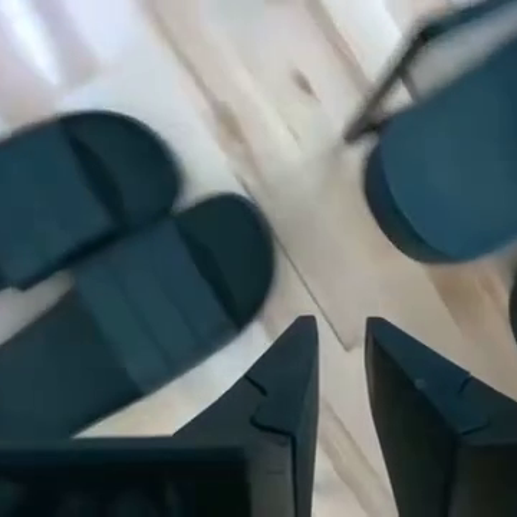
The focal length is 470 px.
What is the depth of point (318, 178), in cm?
37.5
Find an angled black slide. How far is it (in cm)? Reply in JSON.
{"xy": [59, 187], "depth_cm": 30.3}
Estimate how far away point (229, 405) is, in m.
0.065
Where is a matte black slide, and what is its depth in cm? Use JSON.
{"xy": [168, 293], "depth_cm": 30.7}
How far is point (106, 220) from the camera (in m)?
0.311
